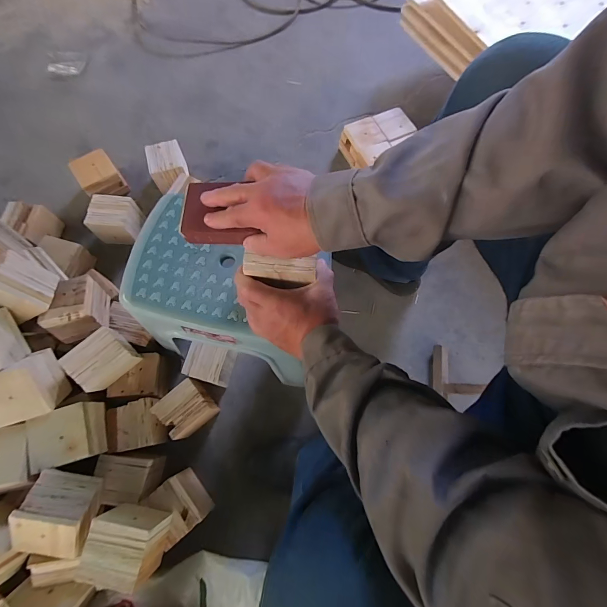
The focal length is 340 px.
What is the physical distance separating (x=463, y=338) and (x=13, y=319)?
91.9 cm

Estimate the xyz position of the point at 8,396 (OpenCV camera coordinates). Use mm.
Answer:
(-506, 159, 575)

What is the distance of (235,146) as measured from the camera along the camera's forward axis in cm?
98.2

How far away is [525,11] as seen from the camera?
912 millimetres

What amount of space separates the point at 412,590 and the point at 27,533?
24.01 inches

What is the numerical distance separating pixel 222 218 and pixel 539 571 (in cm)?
37.9

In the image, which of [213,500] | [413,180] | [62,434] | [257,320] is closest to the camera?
[413,180]

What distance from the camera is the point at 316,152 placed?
1011 mm

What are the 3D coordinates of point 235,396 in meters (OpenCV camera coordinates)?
(-0.155, 0.213, 0.765)

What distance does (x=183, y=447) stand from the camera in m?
0.717

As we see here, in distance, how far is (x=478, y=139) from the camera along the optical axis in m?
0.280

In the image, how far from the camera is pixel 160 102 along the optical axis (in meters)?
0.990

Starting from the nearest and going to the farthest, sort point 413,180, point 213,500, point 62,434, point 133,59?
point 413,180
point 62,434
point 213,500
point 133,59

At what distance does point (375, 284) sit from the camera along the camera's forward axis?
0.835 metres

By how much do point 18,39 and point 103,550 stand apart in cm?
150.9

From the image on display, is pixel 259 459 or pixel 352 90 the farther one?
pixel 352 90

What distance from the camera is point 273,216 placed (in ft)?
1.127

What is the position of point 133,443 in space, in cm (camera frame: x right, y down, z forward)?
(-33.1, 27.1, 65.0)

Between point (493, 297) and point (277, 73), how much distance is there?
3.148 feet

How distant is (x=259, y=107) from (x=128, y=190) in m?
0.471

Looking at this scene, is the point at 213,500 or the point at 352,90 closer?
the point at 213,500

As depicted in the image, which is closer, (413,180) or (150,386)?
(413,180)

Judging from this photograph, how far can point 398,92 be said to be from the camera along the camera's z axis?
1.096m
